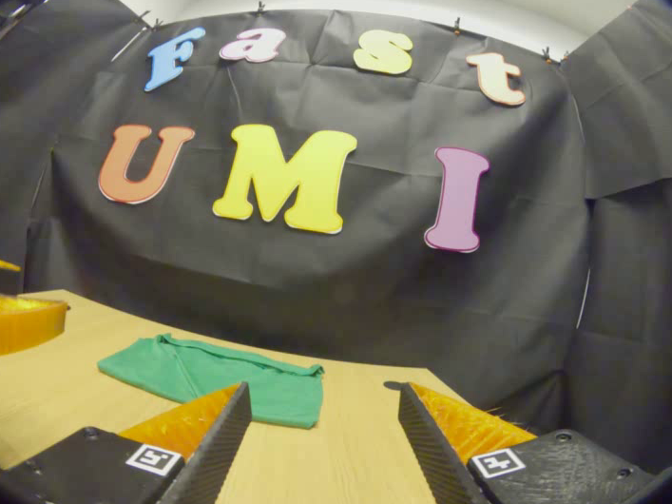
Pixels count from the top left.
Depth reading at the spot at x=225, y=325? Tell me briefly.
Maybe 747 mm.
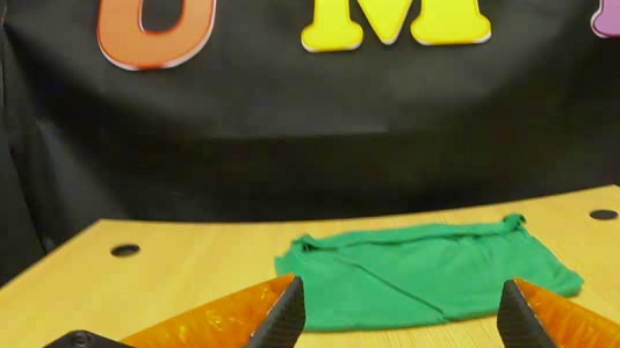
Depth reading at the spot at x=535, y=193? Tell me briefly.
Maybe 624 mm.
